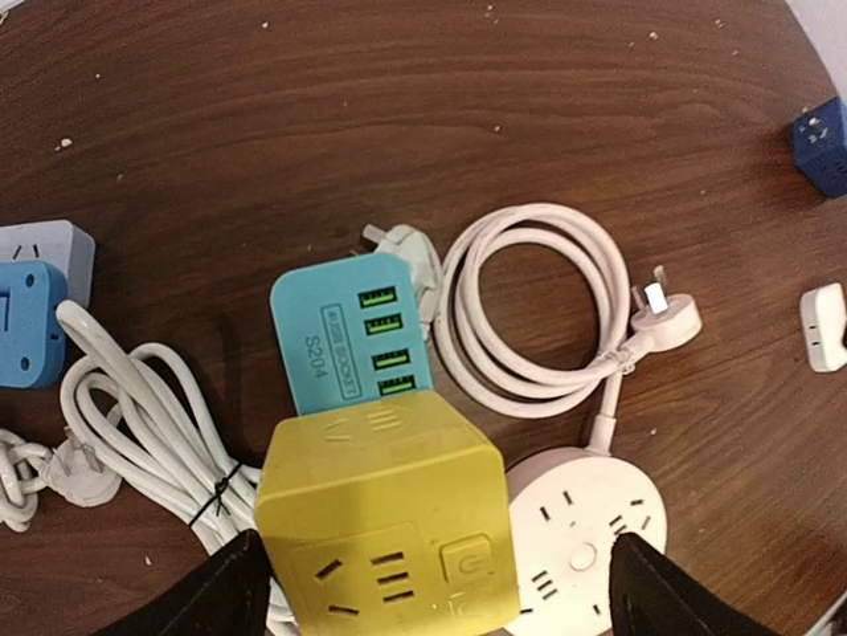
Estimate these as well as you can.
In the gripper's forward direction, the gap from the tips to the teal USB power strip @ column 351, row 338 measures 2.8 inches.
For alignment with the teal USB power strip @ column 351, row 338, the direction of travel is left.
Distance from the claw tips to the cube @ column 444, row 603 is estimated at 0.7 inches.
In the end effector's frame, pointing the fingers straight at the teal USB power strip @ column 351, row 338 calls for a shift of 1.2 inches to the left and 0.9 inches up.
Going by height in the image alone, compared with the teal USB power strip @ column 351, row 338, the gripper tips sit lower.
